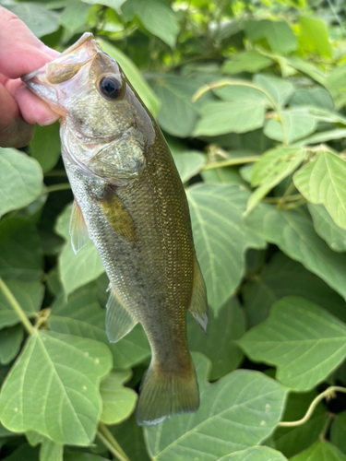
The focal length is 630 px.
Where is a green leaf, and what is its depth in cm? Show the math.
Position in the image: (220, 417)
Edge pixels: (149, 452), (282, 387)
Size in pixels = sqrt((282 - 149)**2 + (452 - 387)**2) = 148 px
Actual size ~ 10.5 cm
Distance = focal length * actual size / size in pixels = 630 * 10.5 / 148 = 44.7 cm
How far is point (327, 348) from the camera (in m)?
0.487
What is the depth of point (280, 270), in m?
0.565
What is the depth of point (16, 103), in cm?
36.1
